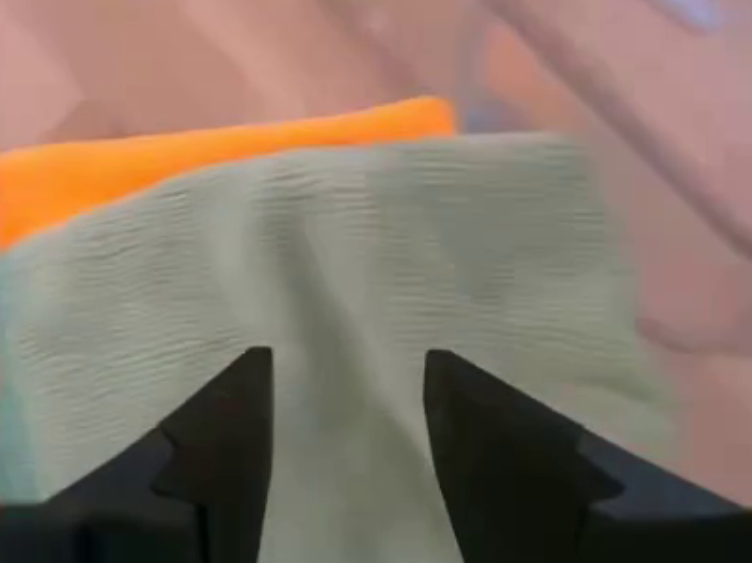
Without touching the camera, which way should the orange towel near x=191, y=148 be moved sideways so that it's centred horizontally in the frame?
right

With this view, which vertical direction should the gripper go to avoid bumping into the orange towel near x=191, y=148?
down

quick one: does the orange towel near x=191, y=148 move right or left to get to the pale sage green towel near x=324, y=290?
right

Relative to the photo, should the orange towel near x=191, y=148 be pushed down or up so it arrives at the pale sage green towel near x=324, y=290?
down

